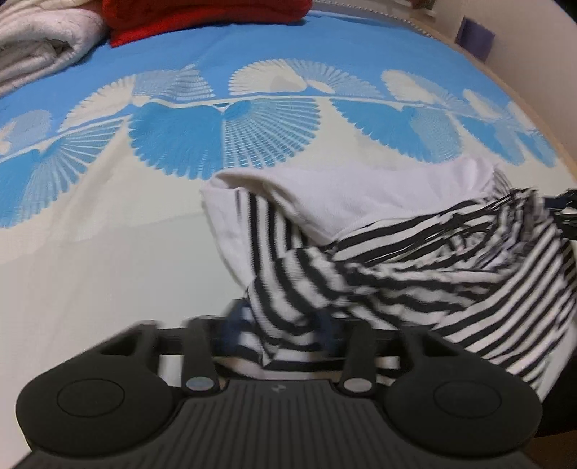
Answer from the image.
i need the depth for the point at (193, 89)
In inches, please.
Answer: approximately 13.8 inches
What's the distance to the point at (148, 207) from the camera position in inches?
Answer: approximately 9.5 inches
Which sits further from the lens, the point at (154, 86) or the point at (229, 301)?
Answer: the point at (154, 86)
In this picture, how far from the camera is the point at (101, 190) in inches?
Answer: approximately 9.5 inches
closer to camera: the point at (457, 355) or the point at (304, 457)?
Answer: the point at (304, 457)
